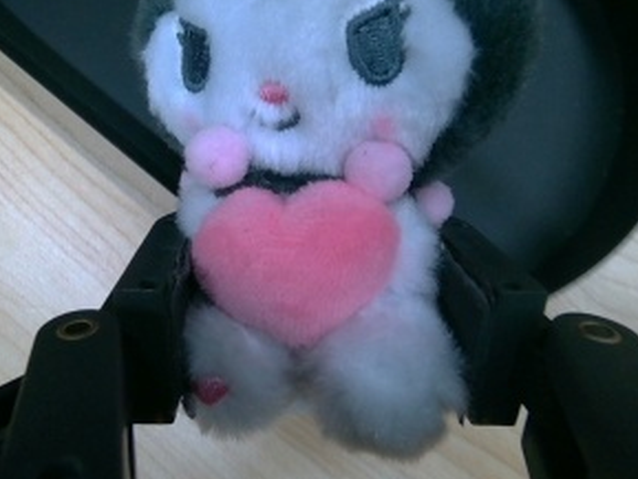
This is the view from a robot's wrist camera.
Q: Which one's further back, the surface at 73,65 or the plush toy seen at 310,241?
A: the surface at 73,65
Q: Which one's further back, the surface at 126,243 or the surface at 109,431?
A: the surface at 126,243
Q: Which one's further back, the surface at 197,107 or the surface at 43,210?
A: the surface at 43,210
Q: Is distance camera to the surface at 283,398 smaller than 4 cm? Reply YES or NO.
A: NO
